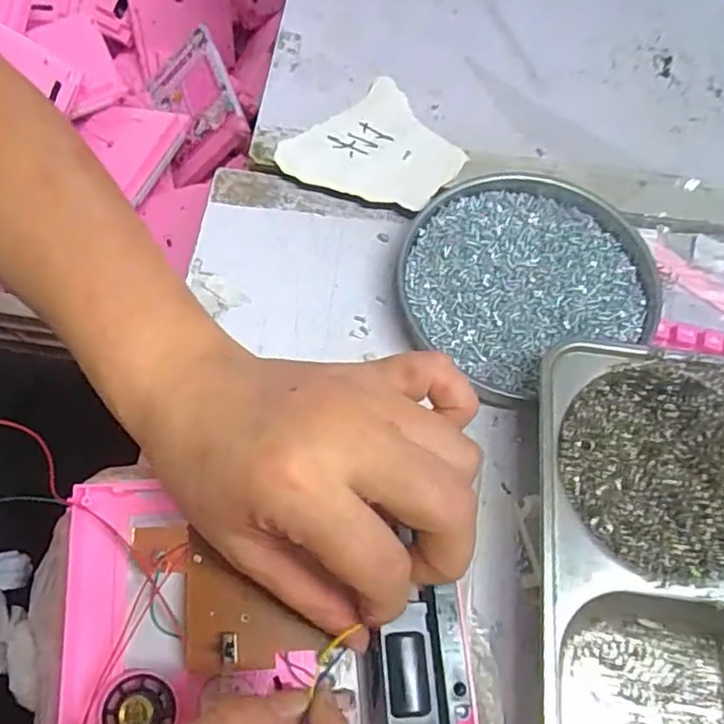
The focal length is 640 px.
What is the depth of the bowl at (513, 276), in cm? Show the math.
Endpoints: (395, 289), (662, 289)
Physical span ≈ 14.8 cm
Span in pixels = 662 - 395 = 267 px
Distance from the camera = focal length * physical span / span in pixels = 640 * 14.8 / 267 = 35.5 cm
